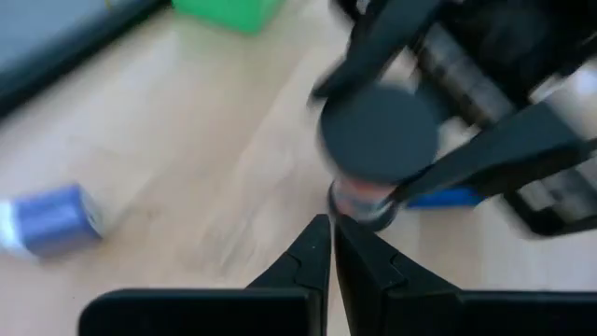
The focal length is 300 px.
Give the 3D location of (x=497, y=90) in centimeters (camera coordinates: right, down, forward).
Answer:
(8.5, -3.5, 13.0)

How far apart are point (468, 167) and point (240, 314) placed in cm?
9.6

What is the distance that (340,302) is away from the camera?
17.0cm

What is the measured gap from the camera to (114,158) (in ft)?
0.654

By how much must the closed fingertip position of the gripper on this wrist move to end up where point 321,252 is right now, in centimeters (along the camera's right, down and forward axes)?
(-0.5, 0.1, -3.5)

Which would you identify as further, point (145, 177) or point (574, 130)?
point (145, 177)

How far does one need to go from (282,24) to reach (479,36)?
23.6 centimetres

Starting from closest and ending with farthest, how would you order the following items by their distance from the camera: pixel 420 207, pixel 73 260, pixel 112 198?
pixel 73 260 < pixel 112 198 < pixel 420 207

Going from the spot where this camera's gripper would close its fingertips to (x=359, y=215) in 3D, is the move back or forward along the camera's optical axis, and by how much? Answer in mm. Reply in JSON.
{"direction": "forward", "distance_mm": 65}

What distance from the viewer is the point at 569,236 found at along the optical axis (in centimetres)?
22.3

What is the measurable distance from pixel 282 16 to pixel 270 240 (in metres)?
0.259

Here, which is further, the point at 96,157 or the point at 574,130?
the point at 96,157

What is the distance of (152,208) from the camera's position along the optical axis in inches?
7.26

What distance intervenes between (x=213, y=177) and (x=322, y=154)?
3.22 inches

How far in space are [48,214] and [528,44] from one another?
233 mm

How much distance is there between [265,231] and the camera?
0.187 metres

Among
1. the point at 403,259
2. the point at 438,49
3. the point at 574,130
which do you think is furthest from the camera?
the point at 438,49

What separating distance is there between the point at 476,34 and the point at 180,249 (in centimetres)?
18.6

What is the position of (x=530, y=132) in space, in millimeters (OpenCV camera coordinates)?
(82, -14, 107)

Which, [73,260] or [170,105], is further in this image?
[170,105]

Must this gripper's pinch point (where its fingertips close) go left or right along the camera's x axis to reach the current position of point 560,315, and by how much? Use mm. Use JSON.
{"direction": "right", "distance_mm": 20}

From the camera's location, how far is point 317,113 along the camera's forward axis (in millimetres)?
254

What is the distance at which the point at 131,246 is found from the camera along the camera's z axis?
16.9cm

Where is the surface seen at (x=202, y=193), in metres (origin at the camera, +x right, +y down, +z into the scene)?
(-0.063, 0.015, 0.195)

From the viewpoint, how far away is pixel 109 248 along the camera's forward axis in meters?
0.167

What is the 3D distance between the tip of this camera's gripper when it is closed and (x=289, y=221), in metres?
0.087

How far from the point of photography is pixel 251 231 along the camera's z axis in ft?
0.610
